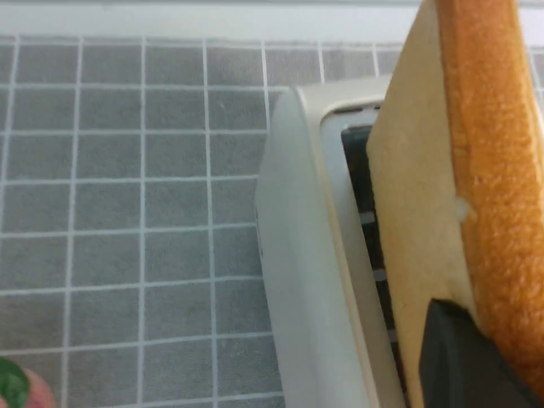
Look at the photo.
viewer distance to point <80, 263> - 35.8 cm
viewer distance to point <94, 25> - 43.9 cm
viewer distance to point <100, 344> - 33.9 cm
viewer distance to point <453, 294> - 10.9 cm
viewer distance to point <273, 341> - 35.4 cm
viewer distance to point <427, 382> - 10.6 cm
